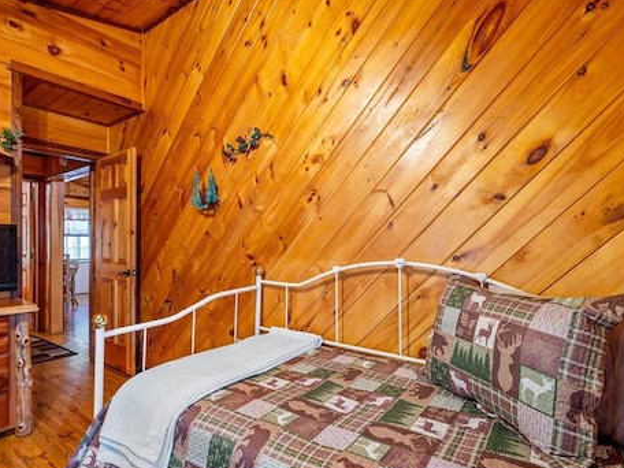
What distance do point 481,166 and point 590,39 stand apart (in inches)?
20.8

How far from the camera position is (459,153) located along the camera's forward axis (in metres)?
1.49

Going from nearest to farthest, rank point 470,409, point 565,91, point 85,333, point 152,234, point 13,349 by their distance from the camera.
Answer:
point 470,409 → point 565,91 → point 13,349 → point 152,234 → point 85,333

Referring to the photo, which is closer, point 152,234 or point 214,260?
point 214,260

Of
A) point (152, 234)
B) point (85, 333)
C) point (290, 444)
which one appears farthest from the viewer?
point (85, 333)

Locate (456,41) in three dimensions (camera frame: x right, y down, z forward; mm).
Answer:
(593, -785, 1512)

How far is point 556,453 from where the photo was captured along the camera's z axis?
32.9 inches

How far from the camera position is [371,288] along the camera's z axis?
5.69ft

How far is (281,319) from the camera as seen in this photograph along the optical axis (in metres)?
2.05

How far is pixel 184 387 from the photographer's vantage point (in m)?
1.18

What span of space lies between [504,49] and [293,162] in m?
1.07

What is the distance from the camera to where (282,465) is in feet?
2.84

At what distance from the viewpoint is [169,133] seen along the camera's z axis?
2.70m

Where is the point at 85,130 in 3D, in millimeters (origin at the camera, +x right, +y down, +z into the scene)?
(-1856, -843, 3098)

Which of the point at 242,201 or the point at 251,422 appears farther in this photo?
the point at 242,201

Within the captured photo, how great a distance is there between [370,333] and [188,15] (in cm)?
245

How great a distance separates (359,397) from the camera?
1190mm

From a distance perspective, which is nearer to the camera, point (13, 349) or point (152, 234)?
point (13, 349)

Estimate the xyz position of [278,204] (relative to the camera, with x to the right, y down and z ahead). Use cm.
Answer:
(-18, -16, 206)

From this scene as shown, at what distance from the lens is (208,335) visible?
2364 millimetres

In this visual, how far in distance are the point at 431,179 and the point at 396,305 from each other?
579mm

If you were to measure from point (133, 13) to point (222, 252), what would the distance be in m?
1.87

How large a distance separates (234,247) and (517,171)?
1.57 meters
